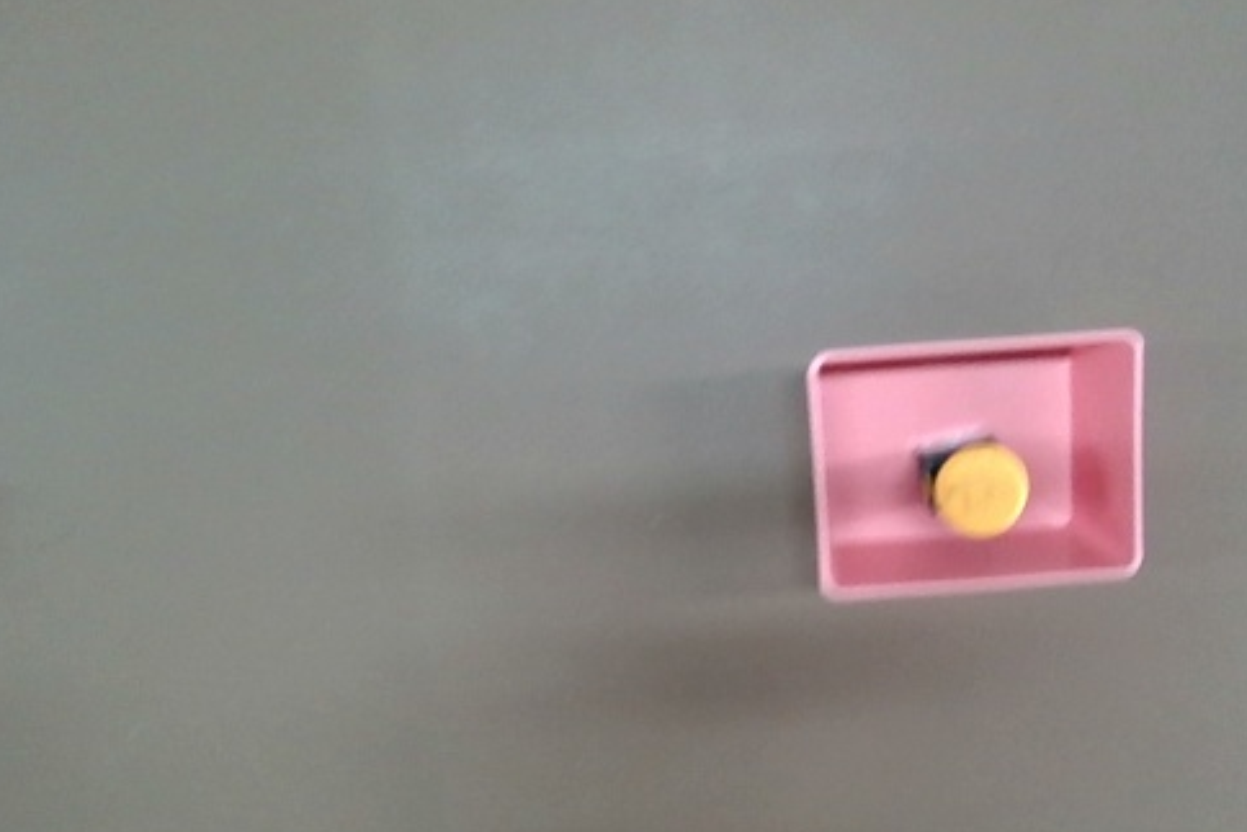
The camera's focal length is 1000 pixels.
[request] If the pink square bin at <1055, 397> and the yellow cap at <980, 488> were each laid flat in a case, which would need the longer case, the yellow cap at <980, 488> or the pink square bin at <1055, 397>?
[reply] the pink square bin
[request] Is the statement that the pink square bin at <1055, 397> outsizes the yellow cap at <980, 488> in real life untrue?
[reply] no
